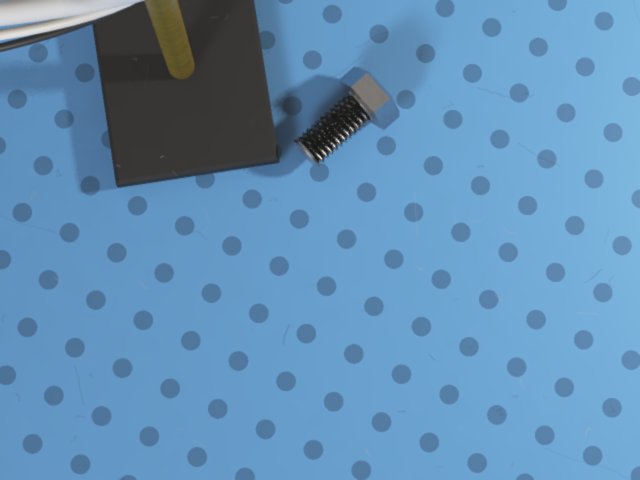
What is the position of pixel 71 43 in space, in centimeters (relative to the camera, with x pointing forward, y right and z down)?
(89.6, -13.4, -10.6)

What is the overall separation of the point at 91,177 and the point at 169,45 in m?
0.12

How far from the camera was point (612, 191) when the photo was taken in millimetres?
894

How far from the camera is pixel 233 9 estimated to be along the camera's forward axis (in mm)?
884

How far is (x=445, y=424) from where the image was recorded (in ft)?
2.89

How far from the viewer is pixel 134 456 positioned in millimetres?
875

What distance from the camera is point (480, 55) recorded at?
2.952ft

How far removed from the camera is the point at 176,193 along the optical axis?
88.9 centimetres

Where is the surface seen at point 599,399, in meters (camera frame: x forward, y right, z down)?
(0.882, 0.148, 0.085)

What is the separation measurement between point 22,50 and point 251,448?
24.6 centimetres

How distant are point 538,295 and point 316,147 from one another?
0.14 metres

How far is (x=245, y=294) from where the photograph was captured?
0.88 meters

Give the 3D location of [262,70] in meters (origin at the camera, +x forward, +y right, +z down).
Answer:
(0.882, -0.030, -0.090)

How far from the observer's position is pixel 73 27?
75.8 cm

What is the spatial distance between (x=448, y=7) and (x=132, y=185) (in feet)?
0.64

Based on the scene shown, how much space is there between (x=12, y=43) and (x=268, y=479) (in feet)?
0.87

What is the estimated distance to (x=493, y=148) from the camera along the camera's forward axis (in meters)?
0.90

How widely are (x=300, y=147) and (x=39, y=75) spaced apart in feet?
0.48
